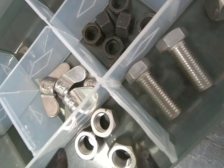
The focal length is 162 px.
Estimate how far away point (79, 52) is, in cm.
12.8
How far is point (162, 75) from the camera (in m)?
0.148
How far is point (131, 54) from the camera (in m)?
0.113
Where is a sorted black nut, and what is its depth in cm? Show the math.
Position in the image: (110, 27)
Opposite edges: (100, 13), (111, 32)
Size in pixels = sqrt((111 - 100)^2 + (32 - 13)^2) = 22 px
Physical size: about 2.0 cm
Depth = focal length * physical size / size in pixels = 162 * 2.0 / 22 = 14.7 cm
